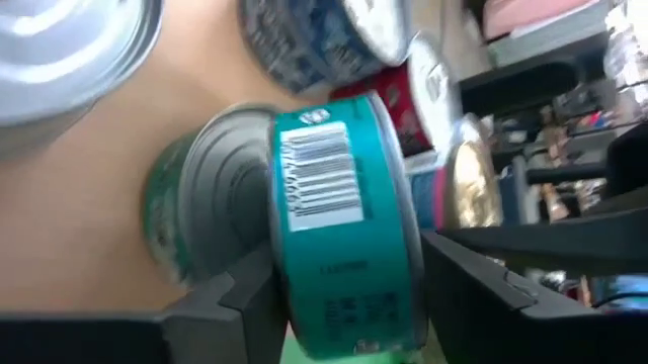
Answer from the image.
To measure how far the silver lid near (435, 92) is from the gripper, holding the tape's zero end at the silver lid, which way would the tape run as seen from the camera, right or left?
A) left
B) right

A) left

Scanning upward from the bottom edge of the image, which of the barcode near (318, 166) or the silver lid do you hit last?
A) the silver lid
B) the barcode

A) the silver lid

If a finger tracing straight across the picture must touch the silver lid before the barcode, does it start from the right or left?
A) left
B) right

B) right

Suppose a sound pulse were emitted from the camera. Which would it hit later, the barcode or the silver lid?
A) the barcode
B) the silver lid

B) the silver lid

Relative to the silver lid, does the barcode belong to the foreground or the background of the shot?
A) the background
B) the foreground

B) the foreground

